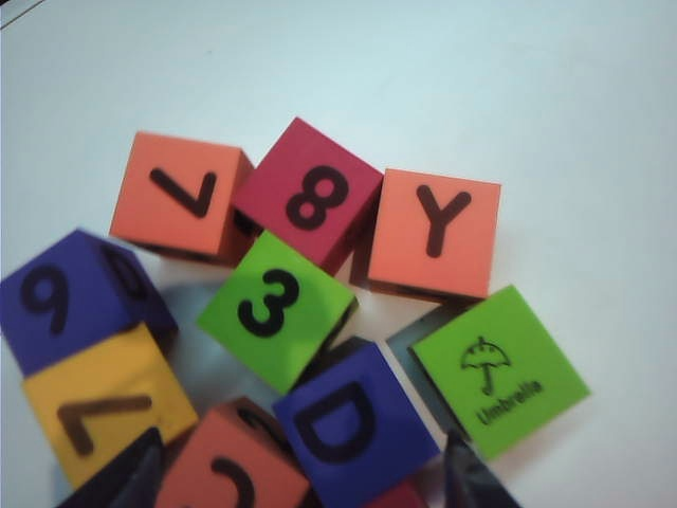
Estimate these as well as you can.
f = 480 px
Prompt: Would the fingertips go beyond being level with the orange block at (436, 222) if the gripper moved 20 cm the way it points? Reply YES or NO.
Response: YES.

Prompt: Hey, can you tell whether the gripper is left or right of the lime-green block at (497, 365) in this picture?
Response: Left.

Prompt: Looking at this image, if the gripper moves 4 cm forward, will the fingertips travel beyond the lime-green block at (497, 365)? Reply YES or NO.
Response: NO.

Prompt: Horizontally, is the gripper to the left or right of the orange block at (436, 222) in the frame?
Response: Left.

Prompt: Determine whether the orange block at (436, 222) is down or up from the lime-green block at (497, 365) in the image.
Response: Up.

